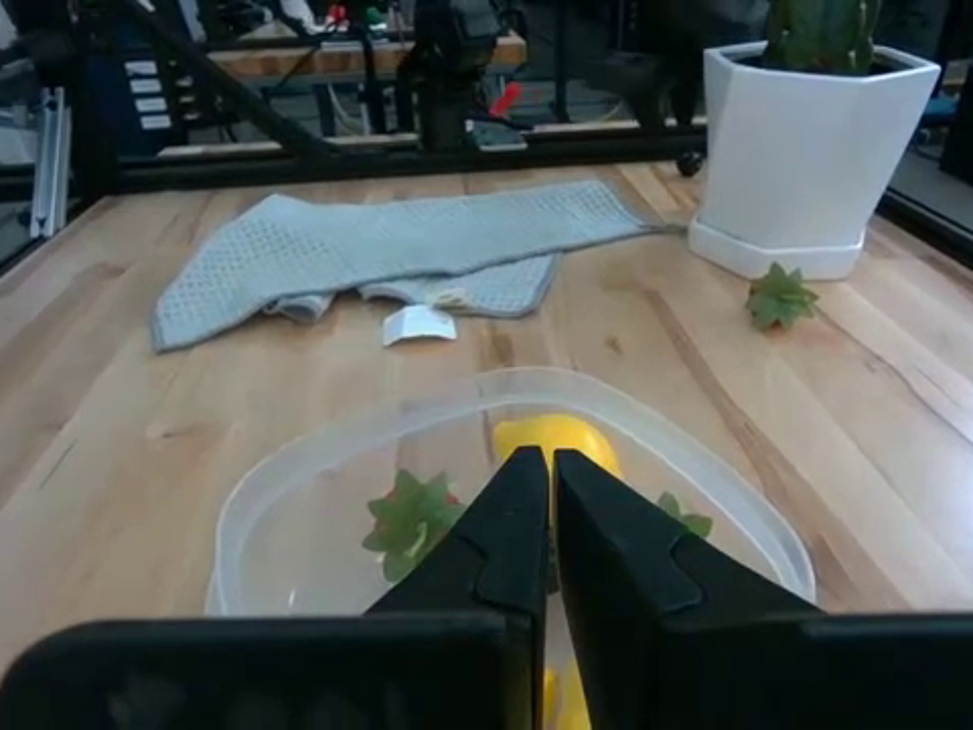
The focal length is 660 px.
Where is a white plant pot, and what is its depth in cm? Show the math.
Position in the image: (809, 130)
Edges: (709, 152), (893, 169)
Span in the image = sqrt((893 - 709)^2 + (169 - 152)^2) = 185 px
Actual span ≈ 11.7 cm
Depth = focal length * actual span / span in the image = 660 * 11.7 / 185 = 41.7 cm
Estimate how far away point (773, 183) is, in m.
0.434
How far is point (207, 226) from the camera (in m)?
0.592
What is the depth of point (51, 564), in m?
0.269
